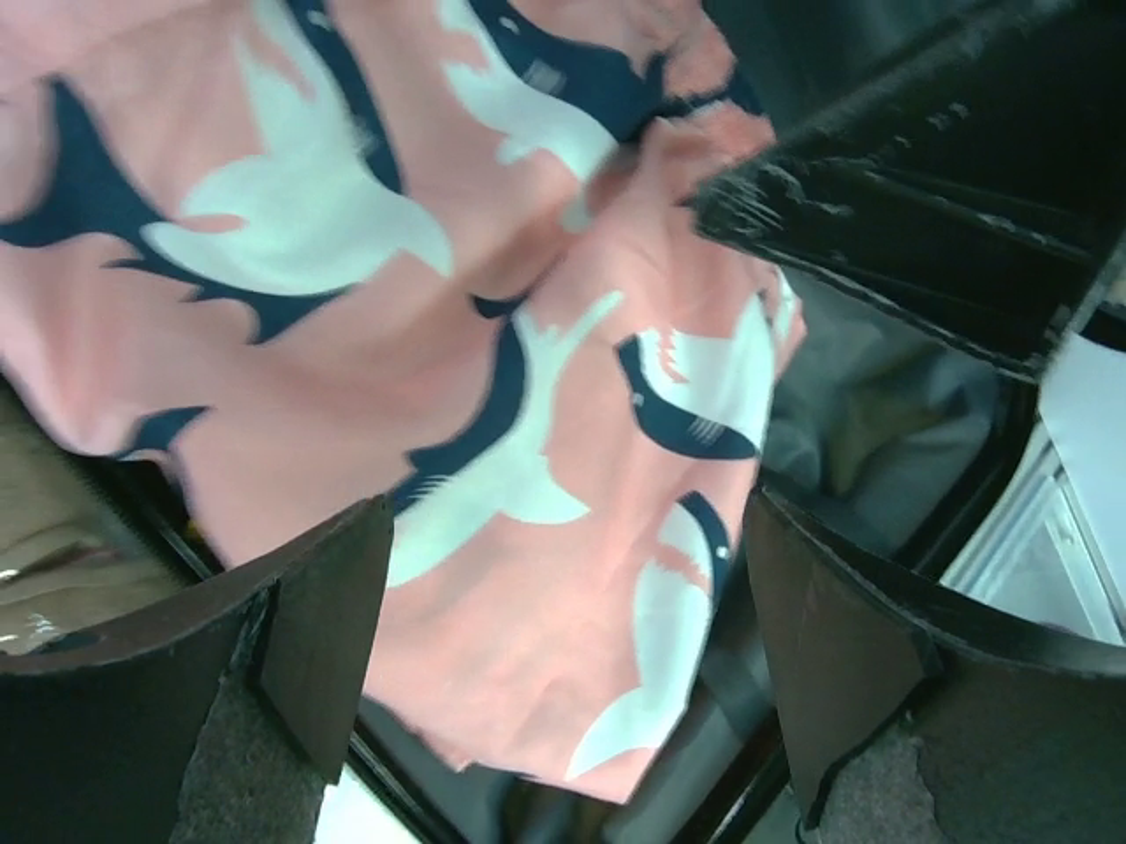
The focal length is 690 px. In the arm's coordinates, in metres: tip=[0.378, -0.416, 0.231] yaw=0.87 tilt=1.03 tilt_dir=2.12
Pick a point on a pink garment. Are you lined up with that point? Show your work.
Pink garment: pixel (329, 259)
Going straight down, the gripper lands at: (473, 501)
Error right in the image ≈ -0.040 m
Error up in the image ≈ 0.069 m
Image right, in the arm's axes = (cos(yaw), sin(yaw)) = (cos(0.87), sin(0.87)) = (0.645, 0.764)
Image up, in the arm's axes = (-sin(yaw), cos(yaw)) = (-0.764, 0.645)
Move = error right × image right + error up × image up = -0.040 × (0.645, 0.764) + 0.069 × (-0.764, 0.645) = (-0.079, 0.014) m
Goal = tip + move = (0.378, -0.416) + (-0.079, 0.014) = (0.299, -0.402) m
Distance to move = √((-0.079)² + 0.014²) = 0.080 m
Lined up (within 0.02 m)? 0.080 ≥ 0.02, so no
